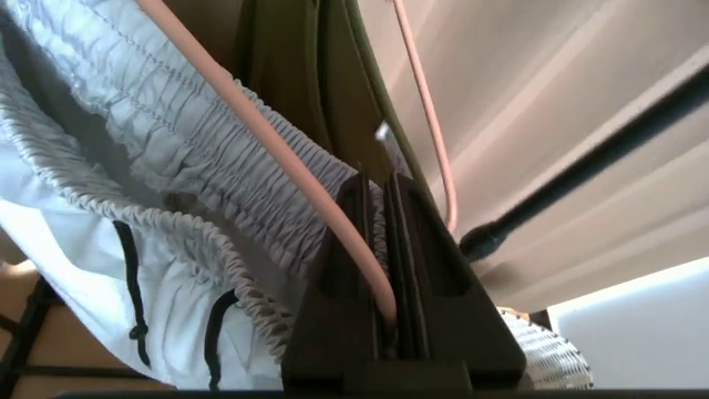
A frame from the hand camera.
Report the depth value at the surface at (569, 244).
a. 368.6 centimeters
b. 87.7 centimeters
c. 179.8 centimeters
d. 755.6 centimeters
b. 87.7 centimeters

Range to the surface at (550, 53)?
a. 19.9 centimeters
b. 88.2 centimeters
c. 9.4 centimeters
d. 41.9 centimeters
d. 41.9 centimeters

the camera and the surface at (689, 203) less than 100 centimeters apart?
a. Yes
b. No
a. Yes

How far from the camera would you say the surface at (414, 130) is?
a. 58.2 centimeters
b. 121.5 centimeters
a. 58.2 centimeters

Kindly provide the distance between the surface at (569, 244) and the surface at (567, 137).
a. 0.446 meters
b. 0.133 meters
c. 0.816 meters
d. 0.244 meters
a. 0.446 meters

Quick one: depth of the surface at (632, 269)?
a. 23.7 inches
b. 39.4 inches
b. 39.4 inches

